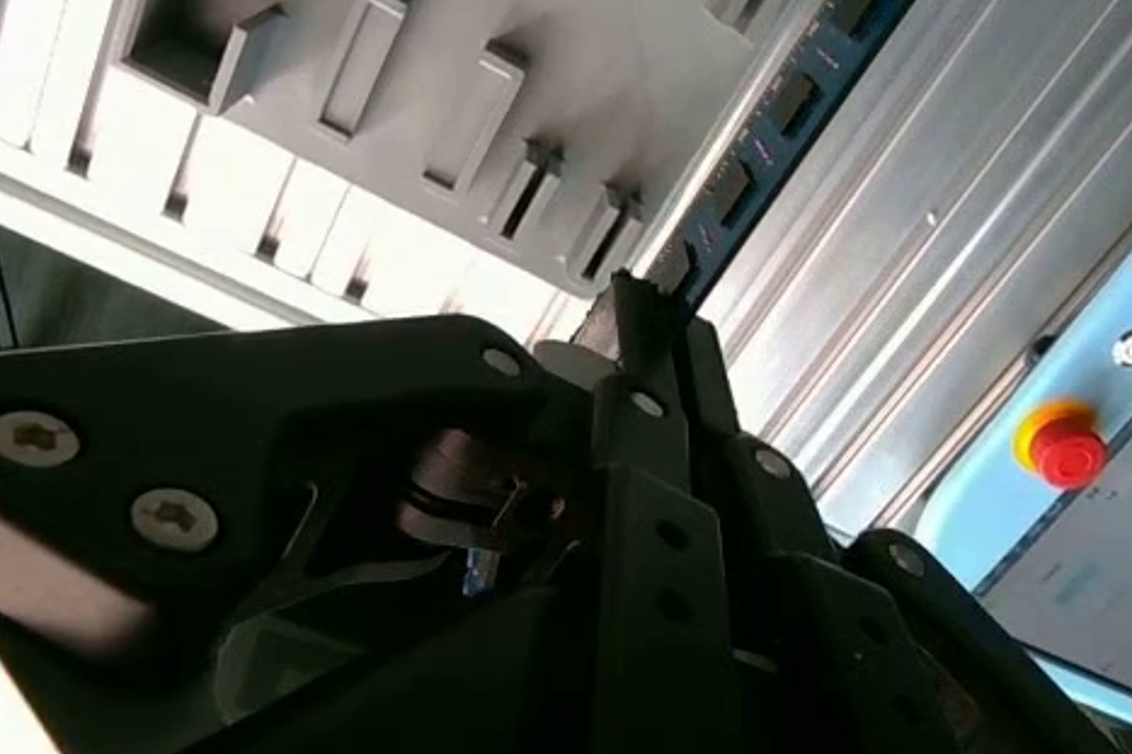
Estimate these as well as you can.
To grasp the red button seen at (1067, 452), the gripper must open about 3 centimetres.
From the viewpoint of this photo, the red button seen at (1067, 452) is 40 centimetres away.
